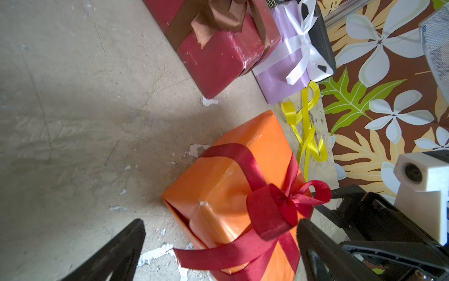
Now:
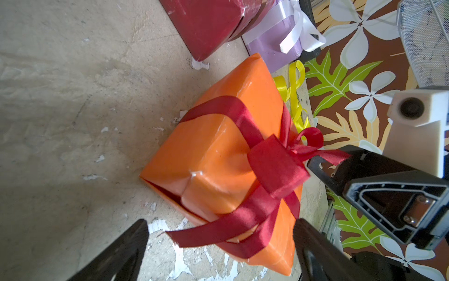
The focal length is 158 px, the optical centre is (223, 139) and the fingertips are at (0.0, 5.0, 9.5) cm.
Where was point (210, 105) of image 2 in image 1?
[223, 149]
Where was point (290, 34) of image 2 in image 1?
[296, 67]
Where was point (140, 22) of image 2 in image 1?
[160, 73]
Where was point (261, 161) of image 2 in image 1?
[257, 206]
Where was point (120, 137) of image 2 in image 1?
[139, 173]
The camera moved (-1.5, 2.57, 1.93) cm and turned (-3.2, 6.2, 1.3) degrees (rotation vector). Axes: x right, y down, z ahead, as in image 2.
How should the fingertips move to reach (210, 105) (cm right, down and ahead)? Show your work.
Same point in image 1: (223, 149)
Lens distortion: small, but non-square pixels can throw off triangulation
Estimated depth ≈ 12.3 cm
Right of the camera = (x - centre x) × depth / focal length = (210 - 223) × 12.3 / 158 = -1.0 cm
Down from the camera = (y - centre y) × depth / focal length = (105 - 139) × 12.3 / 158 = -2.6 cm
Offset = (right, down, depth) - fingertips = (-1.0, -2.6, 12.3) - (0.0, 5.0, 9.5) = (-1.0, -7.6, 2.8) cm
If I closed now, would that point be between the fingertips? no
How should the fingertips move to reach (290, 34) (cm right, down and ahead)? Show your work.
Same point in image 1: (296, 67)
Lens distortion: small
Corrected for the turn = (296, 67) rotated by (3.2, -6.2, -1.3) degrees = (276, 58)
Disparity in y = 58 - 34 = 24 px
Pixels from centre = 58 - 139 = -81 px
Depth = (focal length × move down - pixels from centre × move ahead) / disparity = (158 × 2.57 - (-81) × 1.93) / 24 = (406.06 - (-156.33)) / 24 = 562.39 / 24 = 23.4 cm
Right of the camera ≈ 10.0 cm
Down from the camera ≈ -14.5 cm
Offset = (right, down, depth) - fingertips = (10.0, -14.5, 23.4) - (0.0, 5.0, 9.5) = (10.0, -19.5, 13.9) cm
If I closed now, would that point be between the fingertips? no
